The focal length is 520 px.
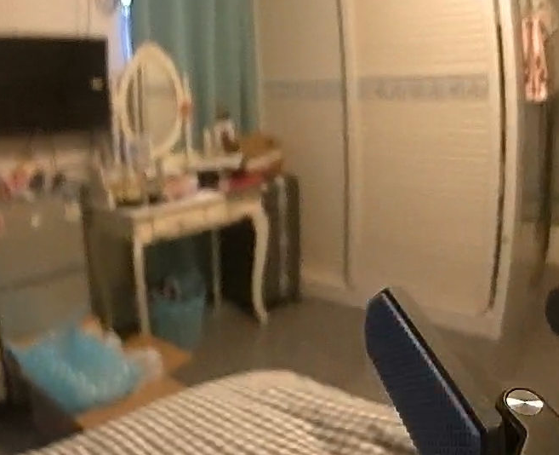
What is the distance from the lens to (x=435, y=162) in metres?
2.354

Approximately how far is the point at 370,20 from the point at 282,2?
1.908 feet

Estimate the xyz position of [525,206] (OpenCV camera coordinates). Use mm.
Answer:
(1211, -61, 2374)

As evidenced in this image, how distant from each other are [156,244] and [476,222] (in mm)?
1481

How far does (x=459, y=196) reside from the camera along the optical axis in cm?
231.3

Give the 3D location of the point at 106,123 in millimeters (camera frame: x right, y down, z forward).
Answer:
(-769, -462, 2229)

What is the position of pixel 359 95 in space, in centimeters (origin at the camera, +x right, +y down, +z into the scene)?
(40.9, -63.4, 253.2)

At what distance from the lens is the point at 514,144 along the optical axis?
2101 mm

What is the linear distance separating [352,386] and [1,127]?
1.733 meters

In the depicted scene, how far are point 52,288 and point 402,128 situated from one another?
1687 millimetres

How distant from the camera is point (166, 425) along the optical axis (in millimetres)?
727

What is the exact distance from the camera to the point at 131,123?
2.314 m

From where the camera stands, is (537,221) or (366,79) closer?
(366,79)

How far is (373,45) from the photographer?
7.907 ft

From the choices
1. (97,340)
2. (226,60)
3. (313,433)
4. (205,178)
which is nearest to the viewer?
(313,433)

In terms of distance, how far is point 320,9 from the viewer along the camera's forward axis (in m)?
2.554

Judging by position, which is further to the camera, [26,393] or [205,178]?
[205,178]

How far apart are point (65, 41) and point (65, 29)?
4.10 inches

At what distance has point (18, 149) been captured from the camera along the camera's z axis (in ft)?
6.393

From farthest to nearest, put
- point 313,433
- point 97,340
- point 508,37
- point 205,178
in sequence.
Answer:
point 205,178 → point 508,37 → point 97,340 → point 313,433

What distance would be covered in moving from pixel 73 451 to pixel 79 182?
1731 mm

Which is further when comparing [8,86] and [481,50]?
[481,50]

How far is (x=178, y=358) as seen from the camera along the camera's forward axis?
1.824 m
